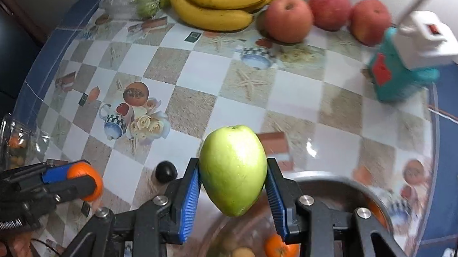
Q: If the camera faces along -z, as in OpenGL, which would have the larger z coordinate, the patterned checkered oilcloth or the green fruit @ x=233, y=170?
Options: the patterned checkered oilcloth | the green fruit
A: the green fruit
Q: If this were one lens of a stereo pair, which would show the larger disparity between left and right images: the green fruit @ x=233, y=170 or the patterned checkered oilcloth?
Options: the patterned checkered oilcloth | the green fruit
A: the green fruit
